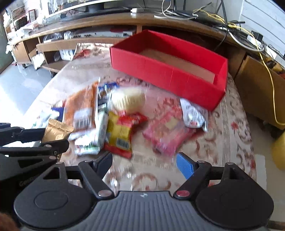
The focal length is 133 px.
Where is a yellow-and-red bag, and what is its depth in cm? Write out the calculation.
Location: (121, 131)
Endpoints: (113, 153), (128, 115)
Size in the image = √((128 - 113)² + (153 - 115)²) = 41 px
True size ≈ 7.1 cm
Distance from the camera = focal length × true size / size in the image = 133 × 7.1 / 41 = 23.0 cm
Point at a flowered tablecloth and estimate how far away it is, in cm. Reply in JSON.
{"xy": [231, 121], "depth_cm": 26.3}
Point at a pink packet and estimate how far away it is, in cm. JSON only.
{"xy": [167, 128], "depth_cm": 22.1}
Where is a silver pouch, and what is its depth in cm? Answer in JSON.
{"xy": [193, 113], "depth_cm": 24.4}
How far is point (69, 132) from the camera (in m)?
0.164
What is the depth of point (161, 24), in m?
0.344
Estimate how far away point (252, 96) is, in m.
0.395
